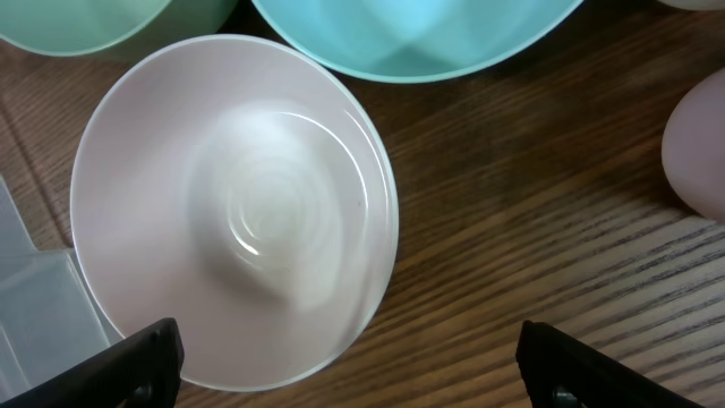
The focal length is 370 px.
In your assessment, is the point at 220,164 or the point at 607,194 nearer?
the point at 607,194

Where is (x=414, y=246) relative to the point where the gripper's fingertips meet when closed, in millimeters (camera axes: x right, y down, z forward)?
(24, -16, 63)

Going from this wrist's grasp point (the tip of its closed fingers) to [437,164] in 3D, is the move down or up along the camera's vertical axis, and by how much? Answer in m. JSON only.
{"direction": "up", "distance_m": 0.051}

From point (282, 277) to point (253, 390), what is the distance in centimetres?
5.4

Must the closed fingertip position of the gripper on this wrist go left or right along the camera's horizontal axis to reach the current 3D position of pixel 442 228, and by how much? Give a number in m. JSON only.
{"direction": "right", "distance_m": 0.035}

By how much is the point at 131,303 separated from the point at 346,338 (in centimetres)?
8.4

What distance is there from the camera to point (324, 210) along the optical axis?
0.163 meters

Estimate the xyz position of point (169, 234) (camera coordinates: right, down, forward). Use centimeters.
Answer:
(-8.2, 1.4, 15.9)

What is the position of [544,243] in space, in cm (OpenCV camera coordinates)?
(7.5, 1.6, 14.8)

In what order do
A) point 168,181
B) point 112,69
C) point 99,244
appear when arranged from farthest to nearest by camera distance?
point 112,69 → point 168,181 → point 99,244

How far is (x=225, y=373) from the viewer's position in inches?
5.12

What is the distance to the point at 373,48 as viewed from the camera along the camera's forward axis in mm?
154

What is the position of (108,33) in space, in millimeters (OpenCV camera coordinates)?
(-119, -80, 173)

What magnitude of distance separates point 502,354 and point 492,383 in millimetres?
14

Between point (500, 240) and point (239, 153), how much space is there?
120 millimetres

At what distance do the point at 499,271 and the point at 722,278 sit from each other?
3.15 inches

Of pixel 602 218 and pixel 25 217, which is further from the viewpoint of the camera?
pixel 25 217

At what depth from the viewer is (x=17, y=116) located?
0.628ft

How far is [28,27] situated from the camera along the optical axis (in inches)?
5.69

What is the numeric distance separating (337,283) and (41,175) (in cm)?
16.8

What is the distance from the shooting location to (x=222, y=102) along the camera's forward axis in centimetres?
15.0

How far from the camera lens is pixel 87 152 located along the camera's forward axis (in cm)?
12.9

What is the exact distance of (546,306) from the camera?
0.491 ft

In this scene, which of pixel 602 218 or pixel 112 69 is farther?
pixel 112 69

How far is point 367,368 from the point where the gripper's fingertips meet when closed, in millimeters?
81

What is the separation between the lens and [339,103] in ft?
0.407

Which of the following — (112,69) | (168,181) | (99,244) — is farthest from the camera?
(112,69)
